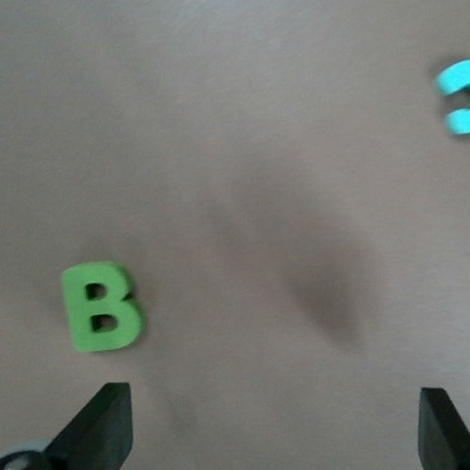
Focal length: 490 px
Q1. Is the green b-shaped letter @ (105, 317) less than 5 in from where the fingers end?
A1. Yes

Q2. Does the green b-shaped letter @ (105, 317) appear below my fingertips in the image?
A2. No

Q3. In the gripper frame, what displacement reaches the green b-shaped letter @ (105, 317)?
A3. Left: 2.5 in, up: 1.1 in, forward: 0.6 in

